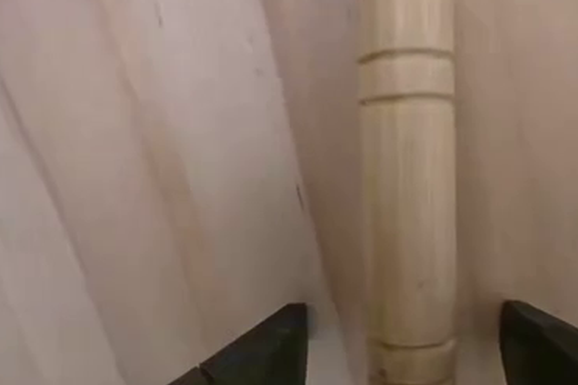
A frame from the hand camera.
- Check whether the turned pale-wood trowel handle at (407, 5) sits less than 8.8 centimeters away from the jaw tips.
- Yes.
